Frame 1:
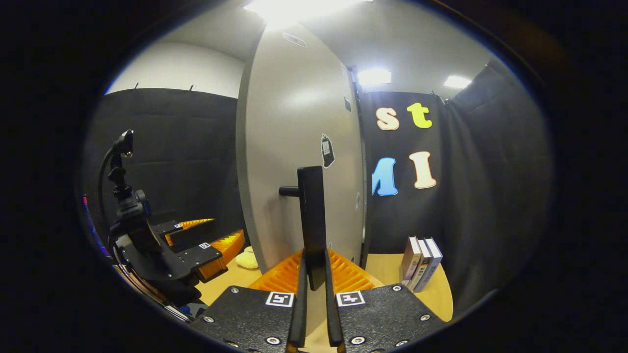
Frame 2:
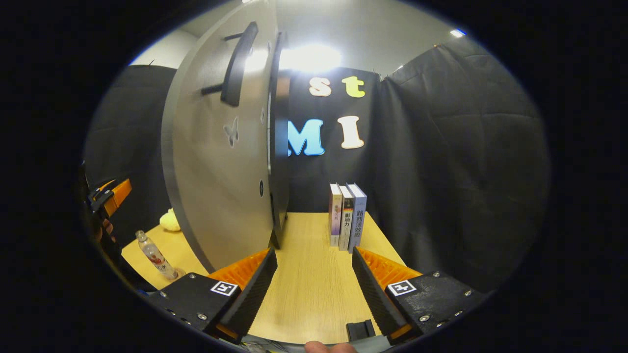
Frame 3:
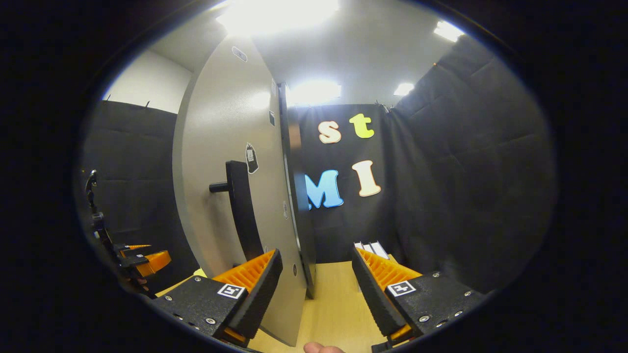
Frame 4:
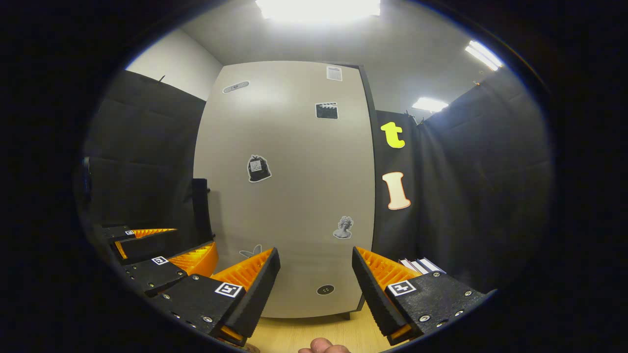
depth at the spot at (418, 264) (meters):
0.386
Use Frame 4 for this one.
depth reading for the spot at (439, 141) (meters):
0.863
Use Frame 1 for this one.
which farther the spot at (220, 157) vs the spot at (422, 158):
spot at (220, 157)
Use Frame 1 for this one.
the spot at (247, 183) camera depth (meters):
0.100
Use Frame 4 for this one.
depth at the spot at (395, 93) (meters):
1.392
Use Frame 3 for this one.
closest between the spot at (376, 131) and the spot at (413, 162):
spot at (413, 162)
